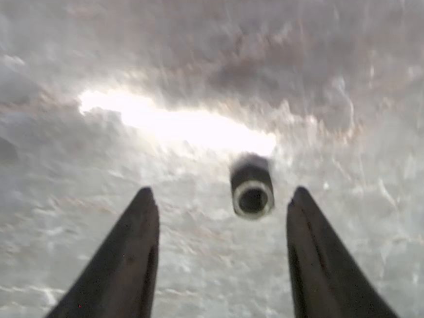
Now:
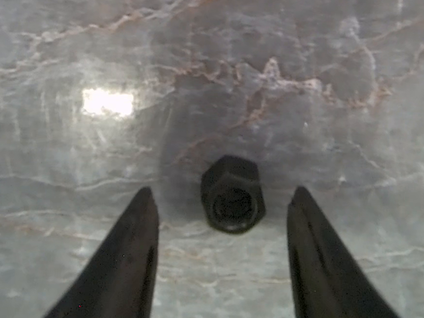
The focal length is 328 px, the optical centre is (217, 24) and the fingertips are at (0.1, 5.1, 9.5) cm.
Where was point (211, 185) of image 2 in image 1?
[236, 185]
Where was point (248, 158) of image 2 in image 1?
[263, 167]
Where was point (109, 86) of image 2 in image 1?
[173, 111]
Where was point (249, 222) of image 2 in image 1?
[261, 213]
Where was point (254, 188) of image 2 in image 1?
[267, 189]
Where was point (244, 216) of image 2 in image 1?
[259, 208]
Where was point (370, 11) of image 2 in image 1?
[352, 74]
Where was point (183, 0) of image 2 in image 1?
[229, 57]
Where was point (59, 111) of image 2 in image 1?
[135, 126]
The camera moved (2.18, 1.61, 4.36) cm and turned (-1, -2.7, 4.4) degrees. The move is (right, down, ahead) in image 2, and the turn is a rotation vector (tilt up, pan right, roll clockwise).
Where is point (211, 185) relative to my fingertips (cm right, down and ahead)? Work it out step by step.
Match in image 1: (236, 185)
Lens distortion: small
Corrected for the turn = (236, 185) rotated by (1, 2.7, -4.4) degrees = (263, 176)
Shift in x = 263 - 211 = 52 px
Pixels from centre = 263 - 217 = 46 px
Depth = (focal length × move right - pixels from centre × move ahead) / shift = (328 × 2.18 - 46 × 4.36) / 52 = (715.04 - 200.56) / 52 = 514.48 / 52 = 9.9 cm
Right of the camera ≈ -0.2 cm
Down from the camera ≈ 4.5 cm
Offset = (right, down, depth) - fingertips = (-0.2, 4.5, 9.9) - (0.1, 5.1, 9.5) = (-0.3, -0.6, 0.4) cm
If I closed now, would that point be between the fingertips? maybe
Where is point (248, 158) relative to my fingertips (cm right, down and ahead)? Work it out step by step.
Match in image 1: (263, 167)
Lens distortion: small
Corrected for the turn = (263, 167) rotated by (1, 2.7, -4.4) degrees = (289, 157)
Shift in x = 289 - 248 = 41 px
Pixels from centre = 289 - 217 = 72 px
Depth = (focal length × move right - pixels from centre × move ahead) / shift = (328 × 2.18 - 72 × 4.36) / 41 = (715.04 - 313.92) / 41 = 401.12 / 41 = 9.8 cm
Right of the camera ≈ 0.9 cm
Down from the camera ≈ 3.7 cm
Offset = (right, down, depth) - fingertips = (0.9, 3.7, 9.8) - (0.1, 5.1, 9.5) = (0.8, -1.4, 0.3) cm
If I closed now, would that point be between the fingertips? maybe
